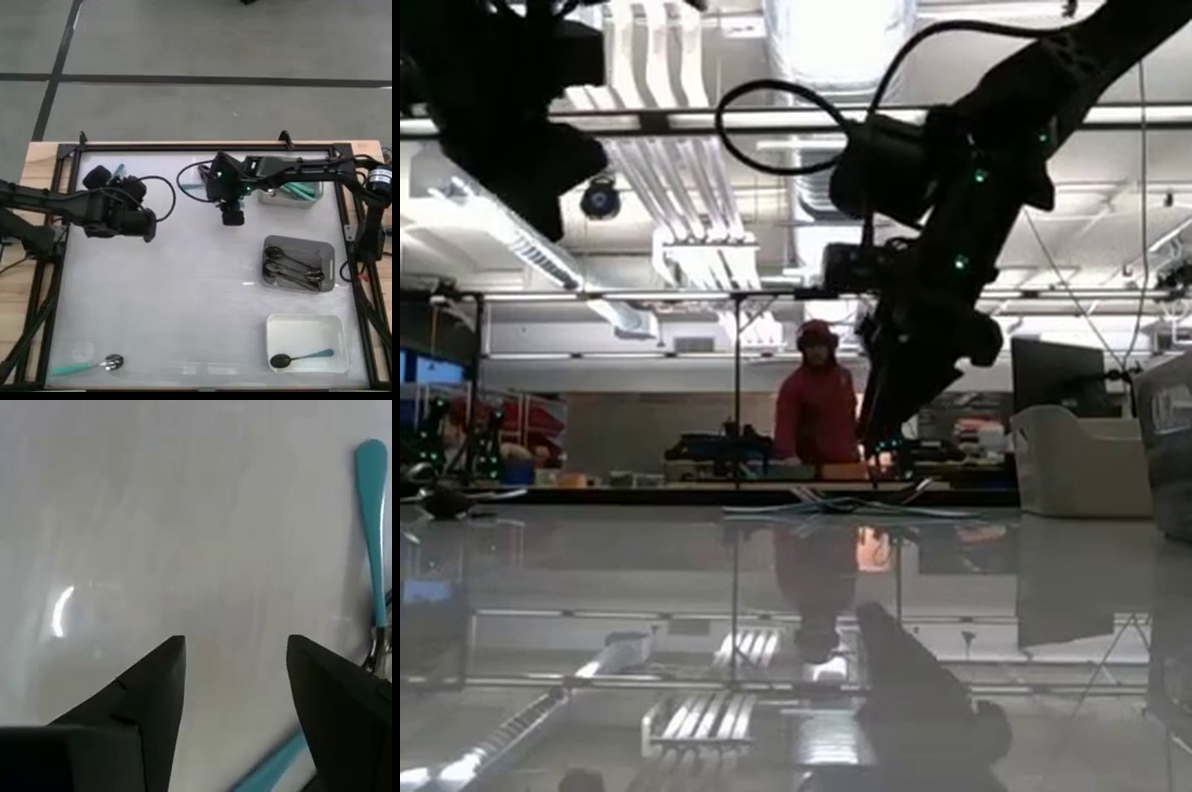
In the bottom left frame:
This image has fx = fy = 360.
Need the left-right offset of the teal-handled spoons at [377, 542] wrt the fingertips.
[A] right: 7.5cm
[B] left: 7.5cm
A
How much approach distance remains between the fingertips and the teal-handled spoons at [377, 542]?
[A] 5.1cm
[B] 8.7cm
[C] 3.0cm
B
